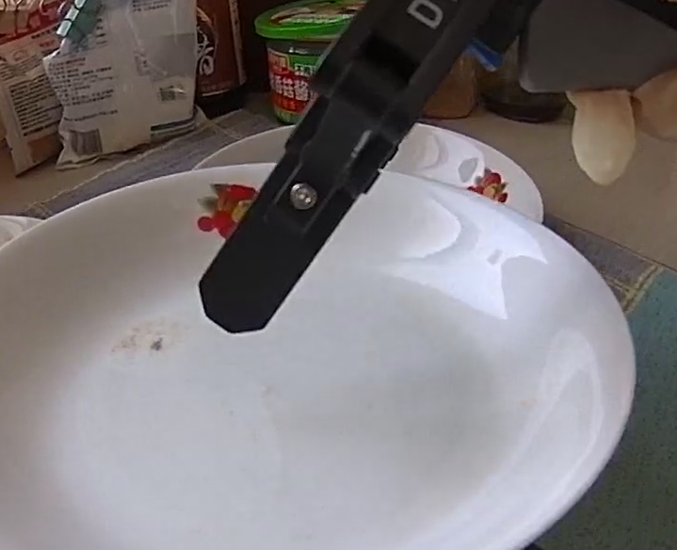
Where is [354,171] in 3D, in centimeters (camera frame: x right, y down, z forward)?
(0.3, -2.0, 13.4)

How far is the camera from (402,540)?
13.8cm

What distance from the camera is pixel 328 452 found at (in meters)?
0.162

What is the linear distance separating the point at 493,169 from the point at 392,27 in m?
0.243

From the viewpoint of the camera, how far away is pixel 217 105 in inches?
20.21

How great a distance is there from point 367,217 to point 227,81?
0.316 metres

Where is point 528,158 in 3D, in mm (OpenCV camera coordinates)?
(125, -77, 445)

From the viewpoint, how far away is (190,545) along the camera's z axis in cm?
13.6

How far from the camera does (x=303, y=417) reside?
172 millimetres

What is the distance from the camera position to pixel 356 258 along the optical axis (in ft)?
0.729

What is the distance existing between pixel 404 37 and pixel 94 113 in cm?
37.2

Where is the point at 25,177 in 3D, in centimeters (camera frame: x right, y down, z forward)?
(-21.4, -7.2, 45.1)

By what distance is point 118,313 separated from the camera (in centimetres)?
20.4

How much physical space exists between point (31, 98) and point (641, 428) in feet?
1.366

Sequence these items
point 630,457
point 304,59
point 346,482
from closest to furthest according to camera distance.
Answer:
point 346,482 → point 630,457 → point 304,59

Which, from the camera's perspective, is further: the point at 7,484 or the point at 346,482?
the point at 346,482

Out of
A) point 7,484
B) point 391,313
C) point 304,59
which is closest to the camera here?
point 7,484

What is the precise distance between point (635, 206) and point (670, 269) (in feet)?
0.214

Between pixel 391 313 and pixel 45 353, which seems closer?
pixel 45 353

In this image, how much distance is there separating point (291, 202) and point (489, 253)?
81mm

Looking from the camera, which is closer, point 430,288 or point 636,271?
point 430,288

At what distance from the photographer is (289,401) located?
6.96 inches

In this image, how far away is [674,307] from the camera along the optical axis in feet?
1.016
